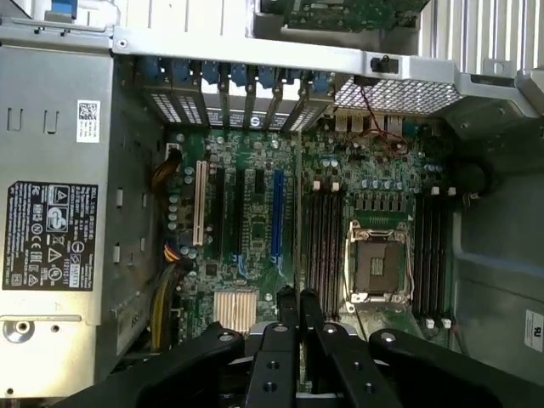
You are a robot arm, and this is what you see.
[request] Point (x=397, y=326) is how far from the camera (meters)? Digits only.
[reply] 0.376
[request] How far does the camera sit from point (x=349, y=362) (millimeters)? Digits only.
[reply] 87
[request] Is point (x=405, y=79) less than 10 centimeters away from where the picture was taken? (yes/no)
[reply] No
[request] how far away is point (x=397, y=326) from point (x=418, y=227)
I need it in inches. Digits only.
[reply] 4.5
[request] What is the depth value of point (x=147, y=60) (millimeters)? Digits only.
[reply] 227
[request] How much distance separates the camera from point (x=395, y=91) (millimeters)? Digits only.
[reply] 286
